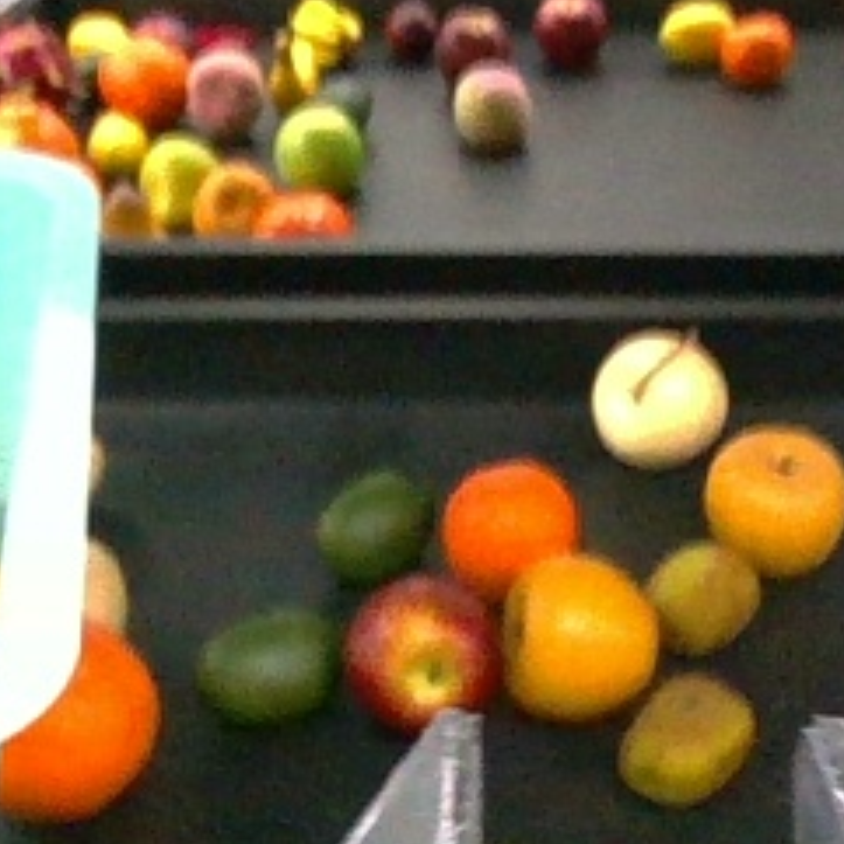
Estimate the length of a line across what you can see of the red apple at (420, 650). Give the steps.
Real span ≈ 8.0 cm
Edge pixels: (348, 673), (495, 627)
Span in pixels = √((495 - 348)² + (673 - 627)²) = 154 px
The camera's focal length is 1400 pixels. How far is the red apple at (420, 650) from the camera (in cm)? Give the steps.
Distance = focal length × real span / span in pixels = 1400 × 8.0 / 154 = 72.7 cm
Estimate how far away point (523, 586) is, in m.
0.74
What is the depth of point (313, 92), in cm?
151.0
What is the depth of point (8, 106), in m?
1.30
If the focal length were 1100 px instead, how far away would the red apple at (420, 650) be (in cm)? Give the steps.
Distance = focal length × real span / span in pixels = 1100 × 8.0 / 154 = 57.1 cm
